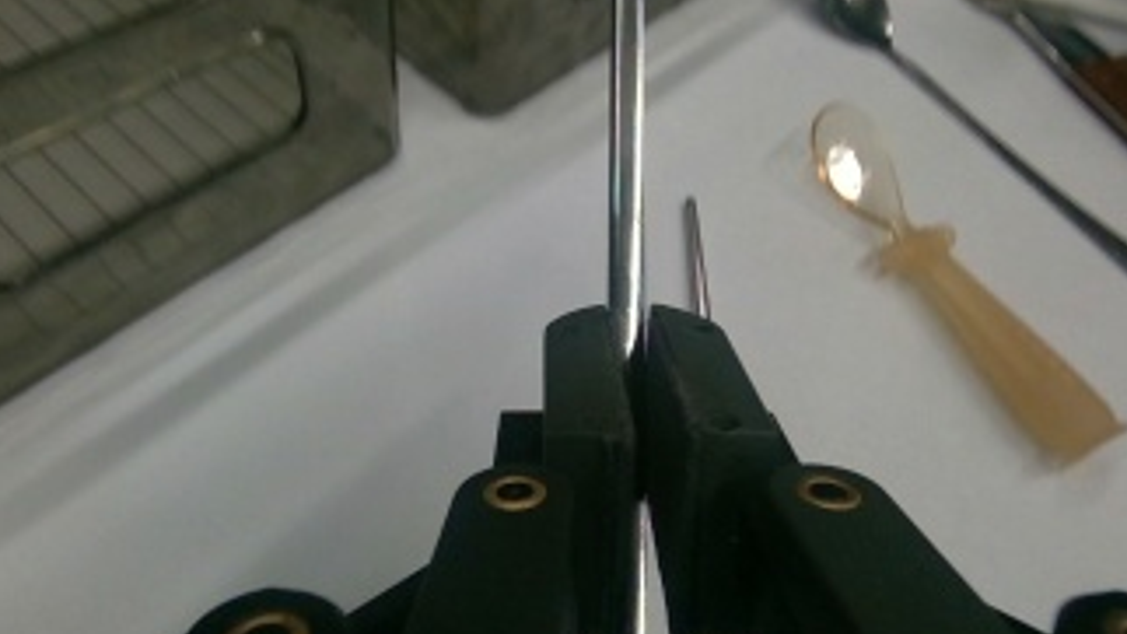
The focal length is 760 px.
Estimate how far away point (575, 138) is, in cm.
25.4
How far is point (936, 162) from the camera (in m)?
0.270
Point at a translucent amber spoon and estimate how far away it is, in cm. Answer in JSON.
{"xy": [1048, 394], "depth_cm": 20.5}
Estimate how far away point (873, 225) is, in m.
0.248
